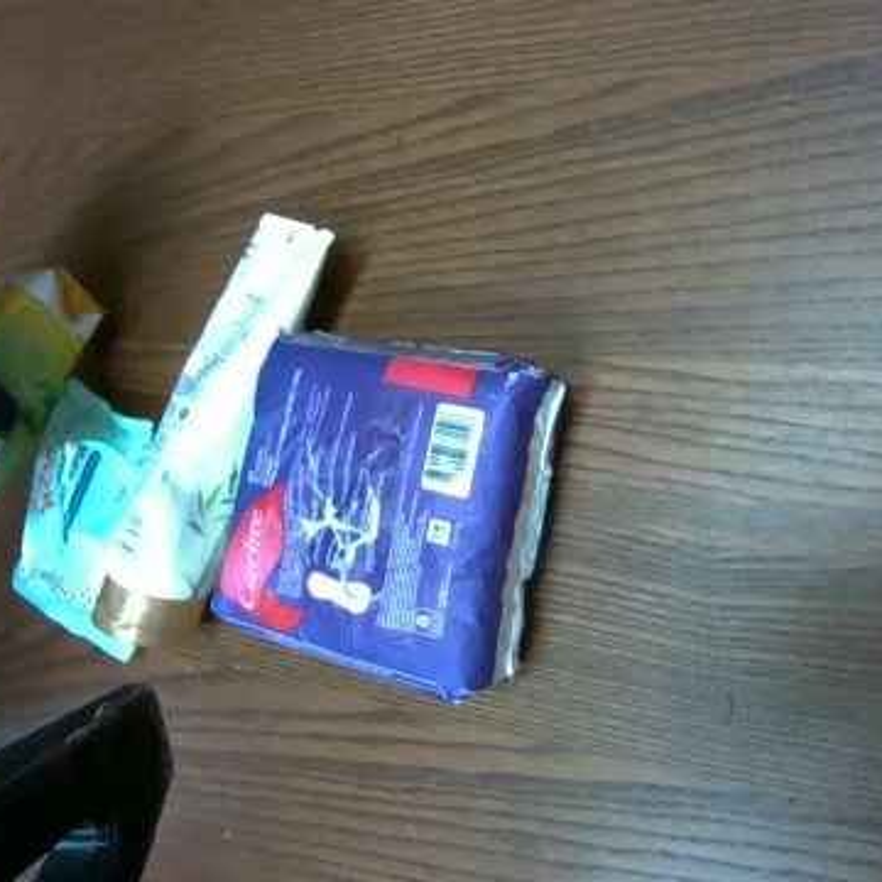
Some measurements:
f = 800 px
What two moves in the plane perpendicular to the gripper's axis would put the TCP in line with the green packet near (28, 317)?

Left: 26.2 centimetres, down: 3.8 centimetres.

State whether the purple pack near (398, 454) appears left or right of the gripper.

Left.

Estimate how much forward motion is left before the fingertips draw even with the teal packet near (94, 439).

29.2 centimetres.

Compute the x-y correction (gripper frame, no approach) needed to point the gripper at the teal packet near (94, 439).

Left: 23.2 centimetres, down: 9.7 centimetres.

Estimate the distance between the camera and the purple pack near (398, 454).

29.9 centimetres.

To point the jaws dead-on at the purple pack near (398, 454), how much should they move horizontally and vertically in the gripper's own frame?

Left: 5.7 centimetres, down: 5.9 centimetres.

